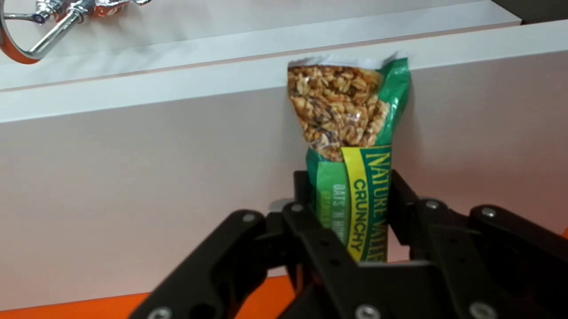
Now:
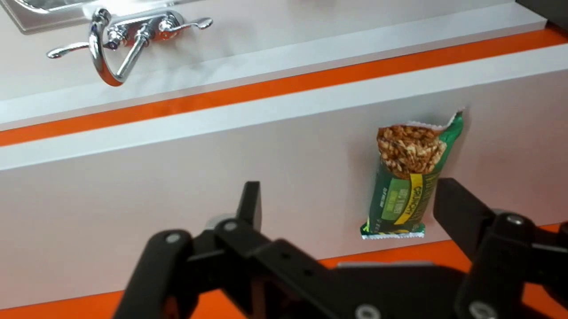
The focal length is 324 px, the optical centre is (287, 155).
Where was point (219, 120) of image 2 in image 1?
[42, 101]
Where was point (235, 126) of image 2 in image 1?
[59, 110]
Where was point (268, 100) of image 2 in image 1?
[119, 77]
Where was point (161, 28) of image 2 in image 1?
[98, 2]
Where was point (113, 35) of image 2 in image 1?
[42, 7]
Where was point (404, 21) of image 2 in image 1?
[374, 13]
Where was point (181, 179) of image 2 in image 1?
[5, 181]
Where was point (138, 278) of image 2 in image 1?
on the gripper
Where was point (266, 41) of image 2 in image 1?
[222, 26]
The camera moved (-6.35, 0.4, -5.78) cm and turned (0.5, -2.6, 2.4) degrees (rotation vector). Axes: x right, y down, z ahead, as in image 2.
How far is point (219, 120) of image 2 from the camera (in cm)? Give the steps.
Same point in image 1: (42, 101)
Lens distortion: small
With the camera's turn undone = (42, 101) rotated by (-0.5, 2.6, -2.4) degrees = (63, 115)
Shift in x = 63 − 219 = -156 px
Pixels from centre = 63 − 287 = -224 px
Depth = (focal length × move right − pixels from centre × move ahead) ÷ shift = (324 × (-6.35) − (-224) × (-5.78)) ÷ (-156) = (-2057.4 − 1294.72) ÷ (-156) = -3352.12 ÷ (-156) = 21.5 cm
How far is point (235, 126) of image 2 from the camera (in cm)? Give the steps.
Same point in image 1: (59, 110)
Lens distortion: small
With the camera's turn undone = (59, 110) rotated by (-0.5, 2.6, -2.4) degrees = (79, 123)
Shift in x = 79 − 235 = -156 px
Pixels from centre = 79 − 287 = -208 px
Depth = (focal length × move right − pixels from centre × move ahead) ÷ shift = (324 × (-6.35) − (-208) × (-5.78)) ÷ (-156) = (-2057.4 − 1202.24) ÷ (-156) = -3259.64 ÷ (-156) = 20.9 cm
